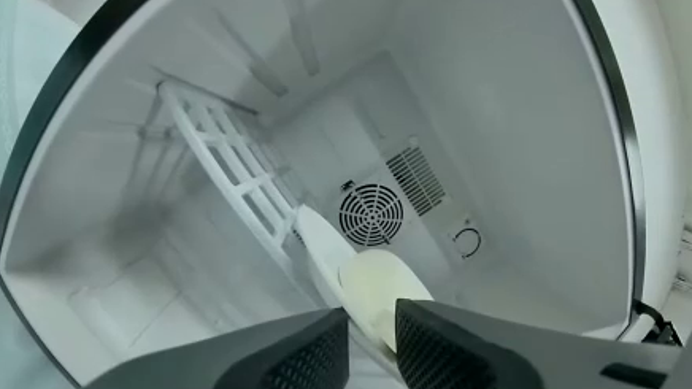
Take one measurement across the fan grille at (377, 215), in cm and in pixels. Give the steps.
Actual size ≈ 7.9 cm
Opposite edges: (338, 215), (403, 215)
Size in the image = 403 − 338 = 65 px
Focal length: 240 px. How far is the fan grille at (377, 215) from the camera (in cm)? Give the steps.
Distance = focal length × actual size / size in the image = 240 × 7.9 / 65 = 29.2 cm
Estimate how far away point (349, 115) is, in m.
0.267
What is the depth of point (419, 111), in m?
0.279
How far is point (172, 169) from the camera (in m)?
0.203
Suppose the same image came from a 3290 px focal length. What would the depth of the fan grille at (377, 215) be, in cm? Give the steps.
Distance = focal length × actual size / size in the image = 3290 × 7.9 / 65 = 399.9 cm
